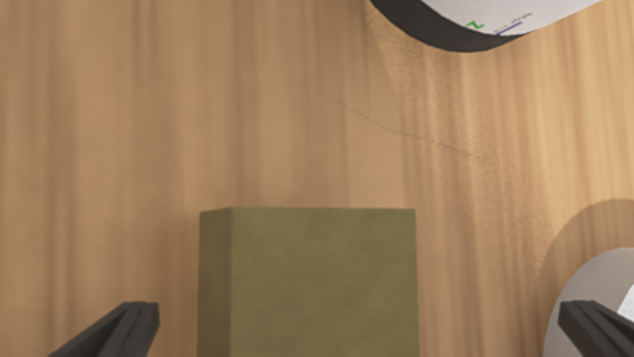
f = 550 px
To get the tool pointing straight at the cube, which way do I go and by how much? Use cm.
0.9 centimeters to the left; 0.8 centimeters up

How far to go forward till I'm level with pixel [87, 41]? Use cm.
3.3 centimeters

My fingers vs pixel [87, 41]: how far apart, left to right? Use cm.
5.5 centimeters to the left

In 3D, how far are the fingertips from pixel [300, 190]? Use cm.
3.8 centimeters

Per the end effector's camera, does it need to go up or down to point at pixel [87, 41]?
up

